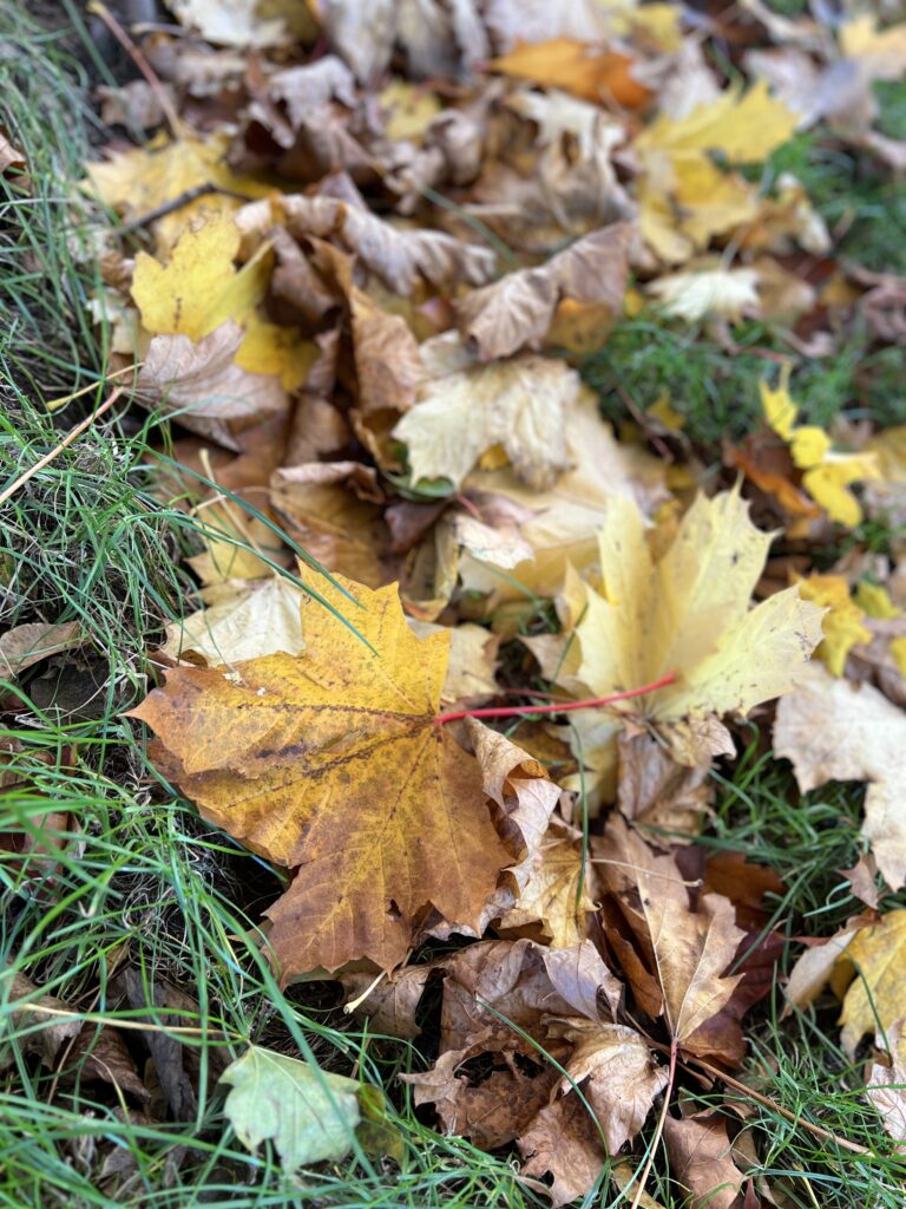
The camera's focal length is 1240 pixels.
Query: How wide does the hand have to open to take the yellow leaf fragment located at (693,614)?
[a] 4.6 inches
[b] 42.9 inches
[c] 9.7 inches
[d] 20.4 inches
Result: [a]
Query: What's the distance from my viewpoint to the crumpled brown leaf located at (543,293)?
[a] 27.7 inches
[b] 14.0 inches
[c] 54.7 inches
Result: [a]
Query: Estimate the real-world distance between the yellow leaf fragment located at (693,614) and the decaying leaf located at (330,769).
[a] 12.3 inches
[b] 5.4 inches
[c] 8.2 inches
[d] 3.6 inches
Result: [c]
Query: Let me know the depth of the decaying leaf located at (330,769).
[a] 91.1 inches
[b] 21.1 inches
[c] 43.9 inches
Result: [b]
